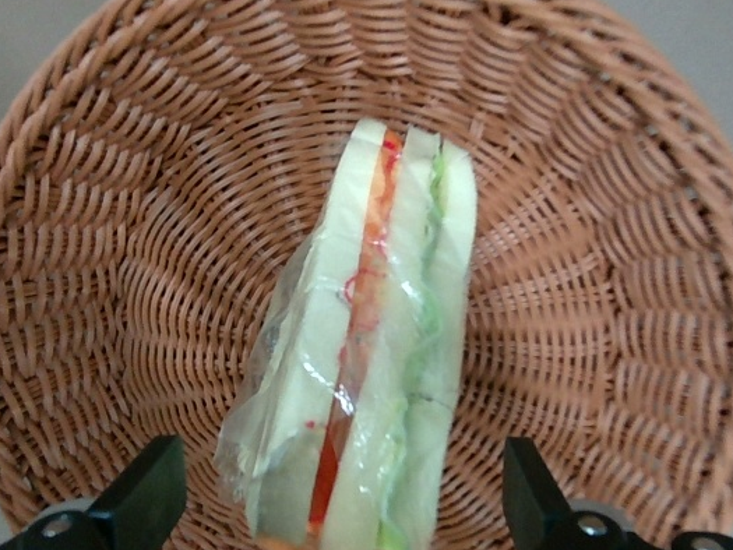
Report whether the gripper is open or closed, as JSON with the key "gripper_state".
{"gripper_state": "open"}
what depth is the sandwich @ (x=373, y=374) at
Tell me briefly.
Close to 13.5 centimetres.
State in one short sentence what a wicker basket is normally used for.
It is used for holding or carrying things.
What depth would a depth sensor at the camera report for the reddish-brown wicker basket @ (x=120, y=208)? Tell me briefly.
Somewhere near 23.2 centimetres.
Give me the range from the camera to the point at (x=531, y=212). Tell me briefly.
About 21.5 centimetres.
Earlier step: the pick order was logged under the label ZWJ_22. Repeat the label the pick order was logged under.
ZWJ_22
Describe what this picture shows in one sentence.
A sandwich in clear plastic wrap lies in a round brown wicker basket, with two dark gripper fingers visible at the bottom of the view.
